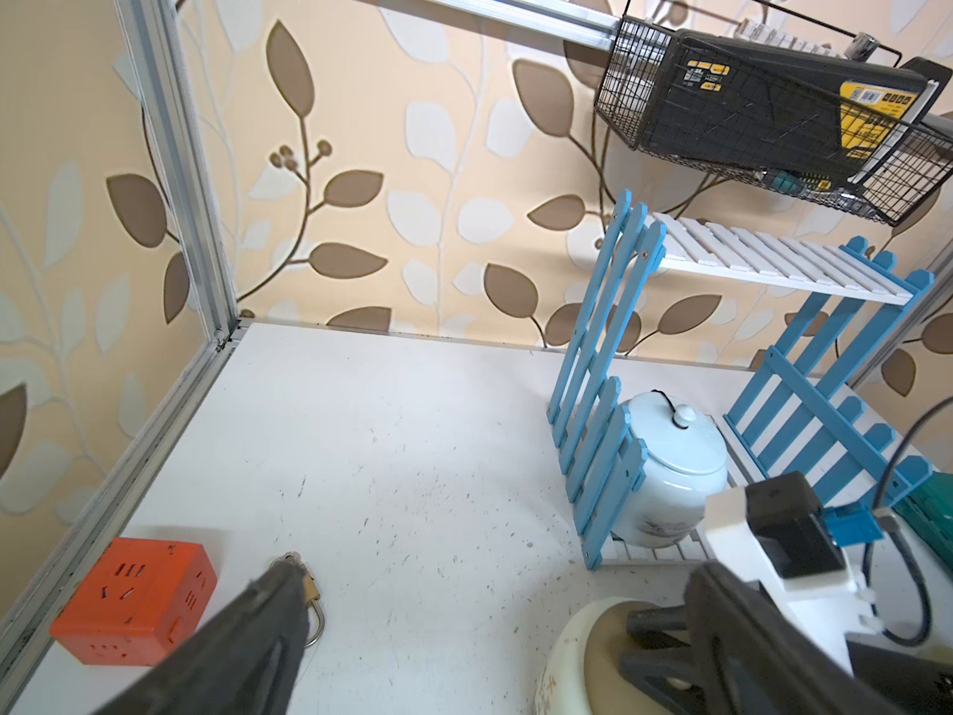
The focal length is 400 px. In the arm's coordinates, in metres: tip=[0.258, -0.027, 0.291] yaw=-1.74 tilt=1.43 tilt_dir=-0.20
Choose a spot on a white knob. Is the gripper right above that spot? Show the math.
White knob: at (686, 415)
Where the gripper would land: below the picture
Error right in the picture ≈ 0.202 m
Error up in the picture ≈ 0.225 m
Picture right, in the arm's axes = (cos(yaw), sin(yaw)) = (cos(-1.74), sin(-1.74)) = (-0.168, -0.986)
Picture up, in the arm's axes = (-sin(yaw), cos(yaw)) = (0.986, -0.168)
Move = error right * picture right + error up * picture up = 0.202 * (-0.168, -0.986) + 0.225 * (0.986, -0.168) = (0.188, -0.237) m
Goal = tip + move = (0.258, -0.027) + (0.188, -0.237) = (0.446, -0.264) m
Length of the move = sqrt(0.188^2 + (-0.237)^2) = 0.303 m
Lined up (within 0.02 m)? 0.303 >= 0.02, so no
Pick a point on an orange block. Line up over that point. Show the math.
Orange block: at (134, 609)
Where the gripper would land: below the picture
Error right in the picture ≈ -0.198 m
Error up in the picture ≈ 0.074 m
Picture right, in the arm's axes = (cos(yaw), sin(yaw)) = (cos(-1.74), sin(-1.74)) = (-0.168, -0.986)
Picture up, in the arm's axes = (-sin(yaw), cos(yaw)) = (0.986, -0.168)
Move = error right * picture right + error up * picture up = -0.198 * (-0.168, -0.986) + 0.074 * (0.986, -0.168) = (0.106, 0.183) m
Goal = tip + move = (0.258, -0.027) + (0.106, 0.183) = (0.364, 0.156) m
Length of the move = sqrt(0.106^2 + 0.183^2) = 0.211 m
Already lined up (within 0.02 m)? 0.211 >= 0.02, so no
